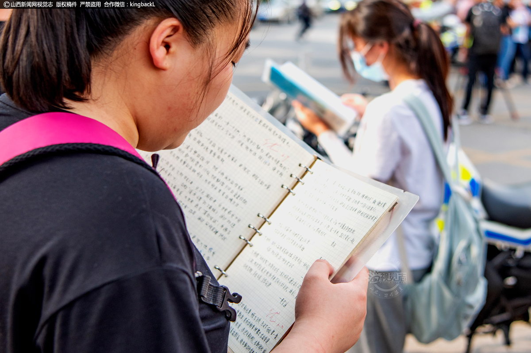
**In the actual world, the backpack strap buckle seen at (x=217, y=295) is how far from the gray backpack seen at (x=453, y=255) in centimeters?**
71.3 centimetres

**How far back from the lens is the gray backpack seen at (x=453, y=255) in centimeters?**
132.3 centimetres

**From the camera, how far is the blue face mask seen at (x=371, y=69) in centimeters?**
156.5 centimetres

**What distance is the blue and white booklet seen at (x=310, y=94) from the camera at in centimeters?**
132.0 centimetres

**Could you estimate how far the backpack strap buckle seen at (x=217, y=295) is from the camera in centimeters?**
77.2 centimetres

